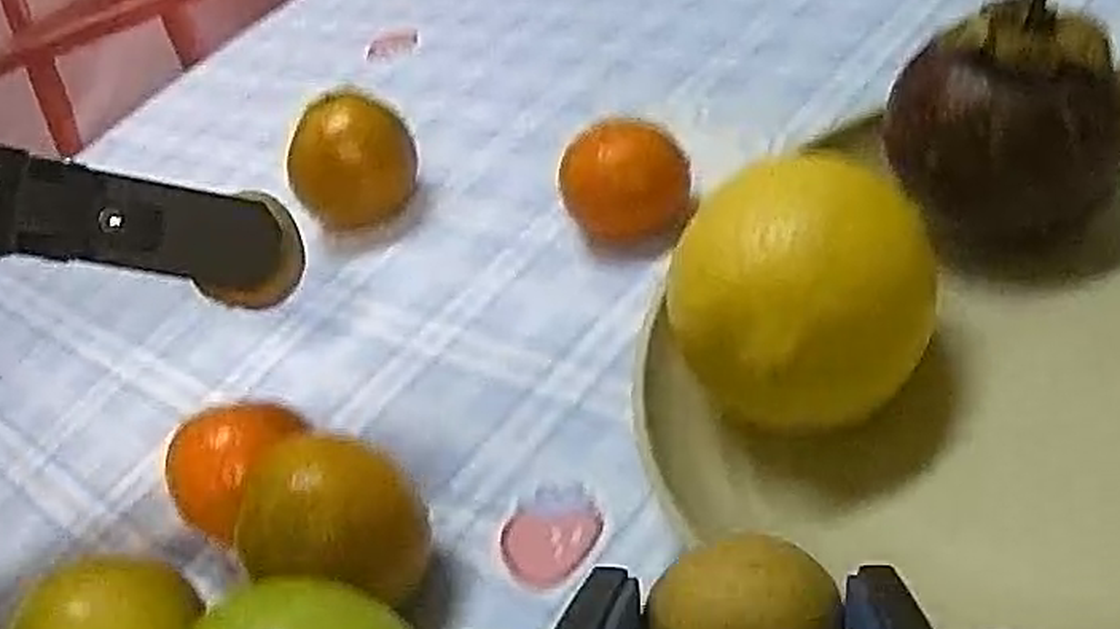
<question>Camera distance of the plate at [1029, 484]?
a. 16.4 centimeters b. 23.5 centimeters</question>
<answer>b. 23.5 centimeters</answer>
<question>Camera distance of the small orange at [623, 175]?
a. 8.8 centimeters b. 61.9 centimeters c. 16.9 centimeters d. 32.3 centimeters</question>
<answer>d. 32.3 centimeters</answer>
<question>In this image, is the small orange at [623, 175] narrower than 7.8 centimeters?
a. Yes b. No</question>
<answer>a. Yes</answer>
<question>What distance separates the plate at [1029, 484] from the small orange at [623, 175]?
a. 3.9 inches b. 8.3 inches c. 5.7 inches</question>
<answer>c. 5.7 inches</answer>
